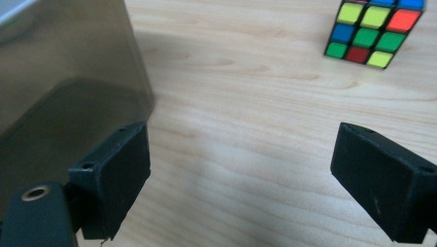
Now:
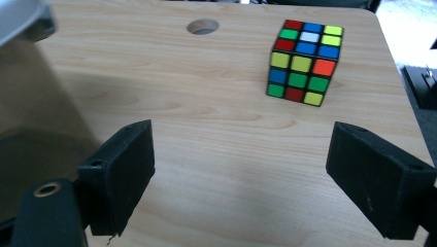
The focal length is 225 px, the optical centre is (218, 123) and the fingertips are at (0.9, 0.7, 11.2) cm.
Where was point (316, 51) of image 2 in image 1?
[397, 1]
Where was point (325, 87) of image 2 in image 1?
[397, 45]
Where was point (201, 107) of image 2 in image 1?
[255, 65]
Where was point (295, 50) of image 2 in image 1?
[371, 1]
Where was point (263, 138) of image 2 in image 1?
[322, 97]
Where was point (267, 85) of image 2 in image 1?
[327, 44]
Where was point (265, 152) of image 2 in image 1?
[325, 111]
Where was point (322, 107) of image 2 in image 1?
[387, 69]
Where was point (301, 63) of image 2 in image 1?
[375, 15]
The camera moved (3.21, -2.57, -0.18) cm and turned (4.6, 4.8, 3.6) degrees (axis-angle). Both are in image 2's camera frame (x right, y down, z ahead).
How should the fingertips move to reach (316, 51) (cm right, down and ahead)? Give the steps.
Match in image 1: (397, 1)
Lens distortion: small
With the camera's turn undone = (397, 1) rotated by (-4.6, -4.8, -3.6) degrees = (355, 20)
Shift in x = 355 − 316 = 39 px
Pixels from centre = 355 − 218 = 137 px
Depth = (focal length × move right − pixels from centre × move ahead) ÷ shift = (225 × 3.21 − 137 × (-0.18)) ÷ 39 = (722.25 − (-24.66)) ÷ 39 = 746.91 ÷ 39 = 19.2 cm
Right of the camera = (x − centre x) × depth ÷ focal length = (316 − 218) × 19.2 ÷ 225 = 8.4 cm
Down from the camera = (y − centre y) × depth ÷ focal length = (51 − 123) × 19.2 ÷ 225 = -6.1 cm
Offset = (right, down, depth) − fingertips = (8.4, -6.1, 19.2) − (0.9, 0.7, 11.2) = (7.5, -6.8, 8.0) cm
Between the fingers? no
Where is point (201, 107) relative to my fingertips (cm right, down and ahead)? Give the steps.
Match in image 1: (255, 65)
Lens distortion: small
With the camera's turn undone = (255, 65) rotated by (-4.6, -4.8, -3.6) degrees = (232, 83)
Shift in x = 232 − 201 = 31 px
Pixels from centre = 232 − 218 = 14 px
Depth = (focal length × move right − pixels from centre × move ahead) ÷ shift = (225 × 3.21 − 14 × (-0.18)) ÷ 31 = (722.25 − (-2.52)) ÷ 31 = 724.77 ÷ 31 = 23.4 cm
Right of the camera = (x − centre x) × depth ÷ focal length = (201 − 218) × 23.4 ÷ 225 = -1.8 cm
Down from the camera = (y − centre y) × depth ÷ focal length = (107 − 123) × 23.4 ÷ 225 = -1.7 cm
Offset = (right, down, depth) − fingertips = (-1.8, -1.7, 23.4) − (0.9, 0.7, 11.2) = (-2.7, -2.4, 12.2) cm
Between the fingers? no
